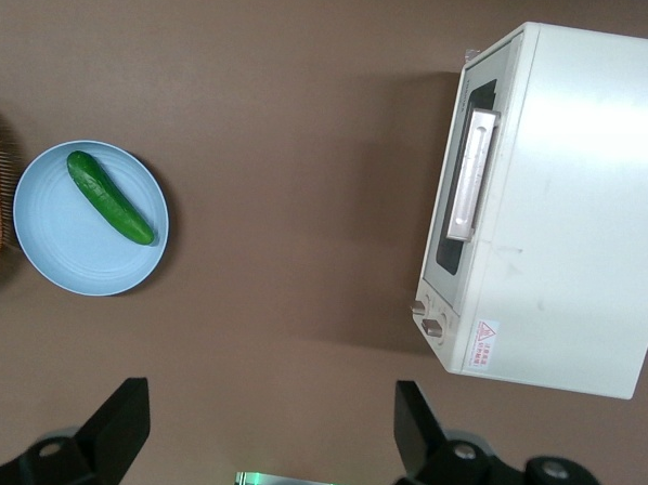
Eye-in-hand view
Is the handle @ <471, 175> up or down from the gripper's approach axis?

Up

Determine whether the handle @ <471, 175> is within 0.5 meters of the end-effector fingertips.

Yes

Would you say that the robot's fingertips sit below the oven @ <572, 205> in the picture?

Yes

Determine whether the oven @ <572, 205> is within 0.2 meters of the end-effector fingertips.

No

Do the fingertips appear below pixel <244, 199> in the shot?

Yes

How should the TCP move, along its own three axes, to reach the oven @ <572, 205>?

0.271 meters right, 0.052 meters up, 0.264 meters forward

